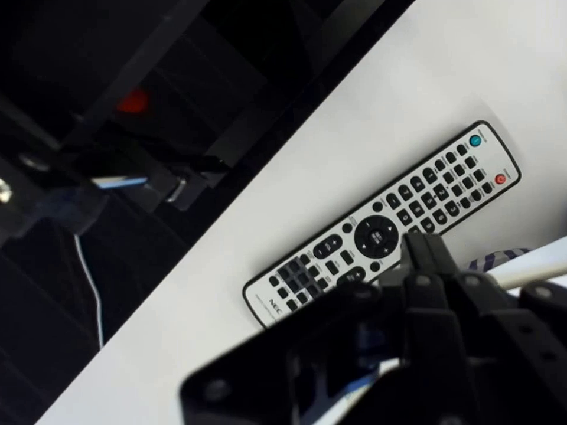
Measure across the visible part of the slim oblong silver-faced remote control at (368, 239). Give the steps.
True size ≈ 21.2 cm
Edges: (256, 316), (505, 147)
Size in the image = sqrt((505 - 256)^2 + (316 - 147)^2) = 301 px
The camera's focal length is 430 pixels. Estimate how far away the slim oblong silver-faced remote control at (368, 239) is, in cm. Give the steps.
Distance = focal length * true size / size in the image = 430 * 21.2 / 301 = 30.3 cm
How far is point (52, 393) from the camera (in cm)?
104.8
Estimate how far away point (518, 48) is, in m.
0.300
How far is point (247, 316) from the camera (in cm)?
32.0
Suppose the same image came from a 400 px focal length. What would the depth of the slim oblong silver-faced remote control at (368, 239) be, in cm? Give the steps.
Distance = focal length * true size / size in the image = 400 * 21.2 / 301 = 28.2 cm
